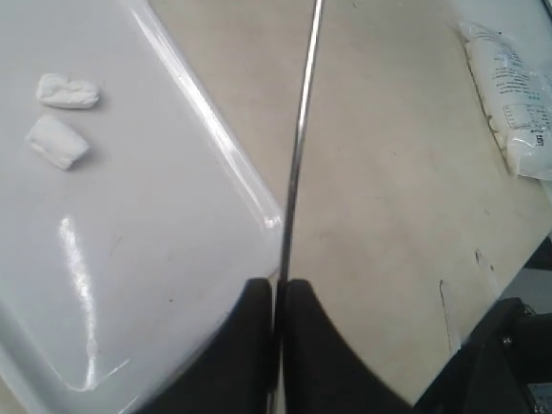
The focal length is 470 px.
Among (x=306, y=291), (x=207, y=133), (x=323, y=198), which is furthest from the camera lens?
(x=323, y=198)

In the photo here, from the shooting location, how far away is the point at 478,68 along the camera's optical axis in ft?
2.143

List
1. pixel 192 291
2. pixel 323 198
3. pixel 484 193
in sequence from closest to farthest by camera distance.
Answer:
pixel 192 291 < pixel 323 198 < pixel 484 193

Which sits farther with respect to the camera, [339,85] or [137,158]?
[339,85]

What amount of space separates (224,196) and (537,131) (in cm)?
49.5

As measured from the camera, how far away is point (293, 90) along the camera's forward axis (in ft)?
1.230

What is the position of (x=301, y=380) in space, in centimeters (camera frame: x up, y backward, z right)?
(-2.8, -7.7, 0.4)

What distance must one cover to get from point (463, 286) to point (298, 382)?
0.418m

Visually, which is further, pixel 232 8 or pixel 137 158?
pixel 232 8

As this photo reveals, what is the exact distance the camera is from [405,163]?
45.8cm

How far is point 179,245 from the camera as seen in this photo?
10.25 inches

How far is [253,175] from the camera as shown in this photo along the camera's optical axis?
30.3cm

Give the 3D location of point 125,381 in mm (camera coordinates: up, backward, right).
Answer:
(-80, -221, -70)

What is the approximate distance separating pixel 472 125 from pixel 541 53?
0.543 meters

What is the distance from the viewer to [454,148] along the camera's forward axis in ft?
1.781

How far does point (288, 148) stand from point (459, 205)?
0.806ft

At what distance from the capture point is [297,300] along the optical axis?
105mm

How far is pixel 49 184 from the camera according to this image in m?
0.224

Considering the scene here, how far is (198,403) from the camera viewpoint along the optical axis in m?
0.067

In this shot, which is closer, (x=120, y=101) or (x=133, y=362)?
(x=133, y=362)

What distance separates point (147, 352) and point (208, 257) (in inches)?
2.44

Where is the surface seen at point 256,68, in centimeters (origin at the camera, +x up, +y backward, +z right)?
(10.6, -35.4, -1.5)

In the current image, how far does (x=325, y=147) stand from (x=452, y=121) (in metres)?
0.262
